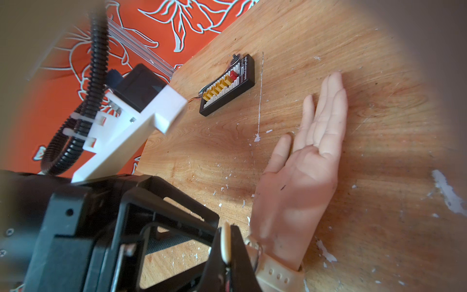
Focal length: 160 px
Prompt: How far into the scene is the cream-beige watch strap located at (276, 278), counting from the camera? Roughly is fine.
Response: 11 centimeters

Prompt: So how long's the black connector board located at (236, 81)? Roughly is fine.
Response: 15 centimeters

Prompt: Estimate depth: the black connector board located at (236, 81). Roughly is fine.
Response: 31 centimeters

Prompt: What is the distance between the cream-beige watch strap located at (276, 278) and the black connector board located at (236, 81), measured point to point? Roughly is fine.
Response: 28 centimeters

